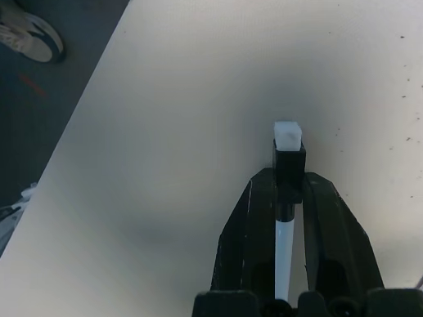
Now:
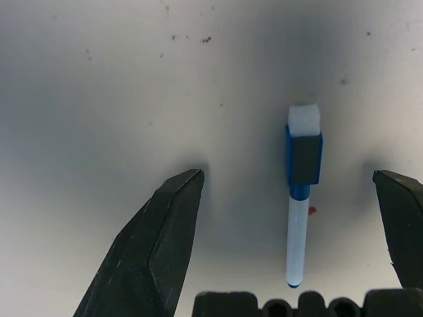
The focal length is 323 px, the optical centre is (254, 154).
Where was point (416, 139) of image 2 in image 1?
out of view
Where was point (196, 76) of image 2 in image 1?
[407, 168]
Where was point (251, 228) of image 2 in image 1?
hidden
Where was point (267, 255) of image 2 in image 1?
out of view
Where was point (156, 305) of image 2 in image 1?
on the gripper
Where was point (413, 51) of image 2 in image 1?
out of view
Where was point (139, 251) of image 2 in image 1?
on the gripper
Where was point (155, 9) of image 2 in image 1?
[410, 118]
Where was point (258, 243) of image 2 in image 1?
out of view
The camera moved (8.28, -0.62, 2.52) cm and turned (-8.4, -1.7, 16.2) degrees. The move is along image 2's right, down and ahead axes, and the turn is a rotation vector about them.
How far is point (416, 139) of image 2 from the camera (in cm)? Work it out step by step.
Same point in image 1: out of view, so can't triangulate
Depth: about 12.6 cm
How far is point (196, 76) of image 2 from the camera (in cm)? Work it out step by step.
Same point in image 1: (407, 168)
Lens distortion: small
Corrected for the turn = (407, 168) rotated by (8.4, 1.7, -16.2) degrees = (412, 75)
Parallax in x = 412 - 196 = 216 px
Pixels from centre = 412 - 254 = 158 px
Depth = (focal length * move right - pixels from centre * move ahead) / parallax = (323 * 8.28 - 158 * 2.52) / 216 = (2674.44 - 398.16) / 216 = 2276.28 / 216 = 10.5 cm
